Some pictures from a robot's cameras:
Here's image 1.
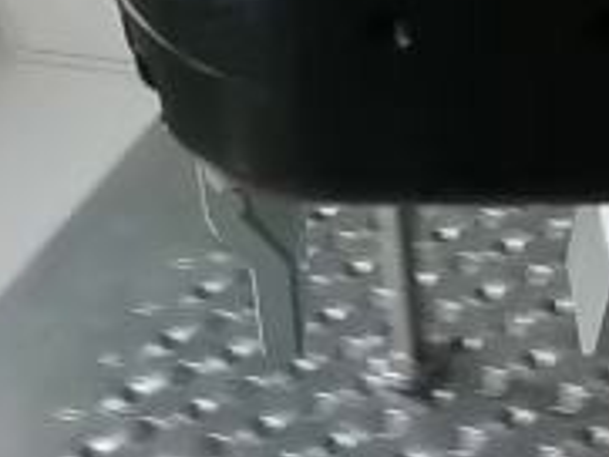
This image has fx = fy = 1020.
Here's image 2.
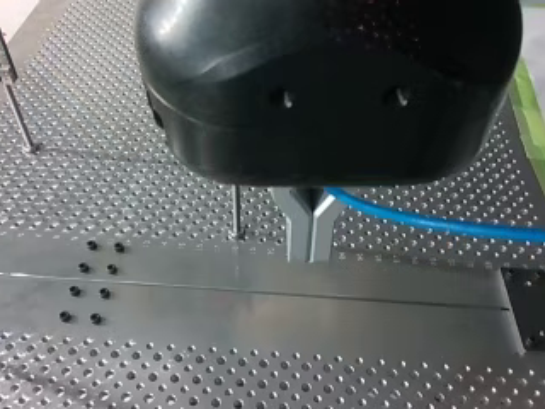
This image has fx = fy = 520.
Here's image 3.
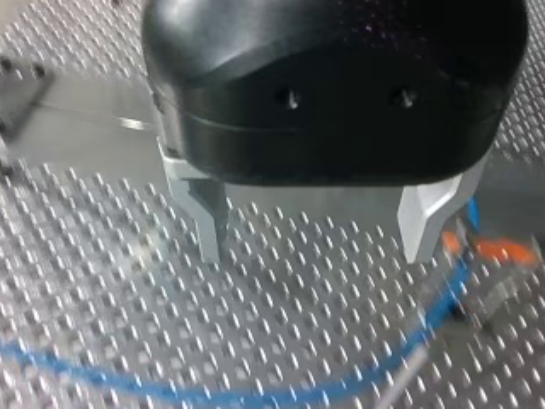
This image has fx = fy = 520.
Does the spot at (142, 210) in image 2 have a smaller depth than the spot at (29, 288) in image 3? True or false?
False
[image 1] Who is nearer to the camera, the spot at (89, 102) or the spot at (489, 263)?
spot at (489, 263)
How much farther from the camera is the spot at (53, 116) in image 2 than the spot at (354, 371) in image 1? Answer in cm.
45.7
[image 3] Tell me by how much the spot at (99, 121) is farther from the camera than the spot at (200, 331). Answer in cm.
11.9
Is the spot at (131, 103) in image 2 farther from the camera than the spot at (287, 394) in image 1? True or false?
True
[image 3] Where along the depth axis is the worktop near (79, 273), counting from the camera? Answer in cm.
33.9
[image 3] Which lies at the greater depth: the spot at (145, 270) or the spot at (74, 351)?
spot at (145, 270)
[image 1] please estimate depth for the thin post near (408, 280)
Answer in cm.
24.5
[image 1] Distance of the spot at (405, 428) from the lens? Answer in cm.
25.4
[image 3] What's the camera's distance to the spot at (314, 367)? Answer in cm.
31.8
